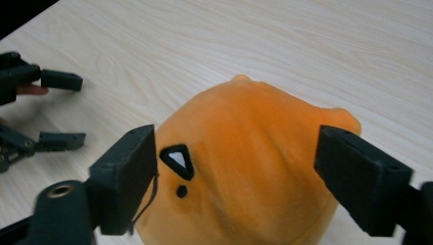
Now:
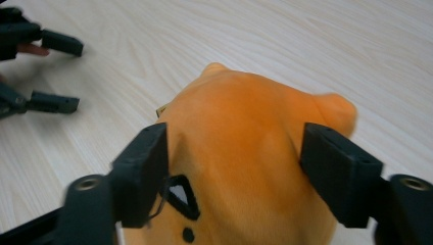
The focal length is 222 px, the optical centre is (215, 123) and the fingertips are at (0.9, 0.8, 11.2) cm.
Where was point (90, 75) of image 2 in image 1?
[92, 108]
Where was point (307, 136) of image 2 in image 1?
[323, 139]
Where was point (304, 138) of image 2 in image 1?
[320, 141]
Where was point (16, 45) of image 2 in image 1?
[16, 88]
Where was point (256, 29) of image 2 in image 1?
[248, 45]
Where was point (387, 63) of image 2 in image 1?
[375, 64]
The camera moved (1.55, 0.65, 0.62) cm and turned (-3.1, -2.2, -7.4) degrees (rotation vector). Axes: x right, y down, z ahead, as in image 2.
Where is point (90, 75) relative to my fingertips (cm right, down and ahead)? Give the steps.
In image 1: (92, 108)
Lens distortion: small
Without the rotation = (92, 108) rotated by (3.1, 2.2, 7.4) degrees = (106, 81)
Parallax in x = 106 − 90 = 16 px
Pixels from centre = 106 − 215 = -109 px
Depth = (focal length × move right − pixels from centre × move ahead) / parallax = (222 × 1.55 − (-109) × 0.62) / 16 = (344.1 − (-67.58)) / 16 = 411.68 / 16 = 25.7 cm
Right of the camera ≈ -14.6 cm
Down from the camera ≈ -5.6 cm
Offset = (right, down, depth) − fingertips = (-14.6, -5.6, 25.7) − (0.9, 0.8, 11.2) = (-15.5, -6.4, 14.5) cm
Between the fingers? no
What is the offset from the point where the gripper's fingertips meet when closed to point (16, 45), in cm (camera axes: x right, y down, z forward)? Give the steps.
In image 1: (16, 88)
Lens distortion: small
Without the rotation = (16, 88) rotated by (3.1, 2.2, 7.4) degrees = (35, 53)
Parallax in x = 35 − 16 = 19 px
Pixels from centre = 35 − 215 = -180 px
Depth = (focal length × move right − pixels from centre × move ahead) / parallax = (222 × 1.55 − (-180) × 0.62) / 19 = (344.1 − (-111.6)) / 19 = 455.7 / 19 = 24.0 cm
Right of the camera = (x − centre x) × depth / focal length = (16 − 215) × 24.0 / 222 = -21.5 cm
Down from the camera = (y − centre y) × depth / focal length = (45 − 123) × 24.0 / 222 = -8.4 cm
Offset = (right, down, depth) − fingertips = (-21.5, -8.4, 24.0) − (0.9, 0.8, 11.2) = (-22.4, -9.2, 12.8) cm
Between the fingers? no
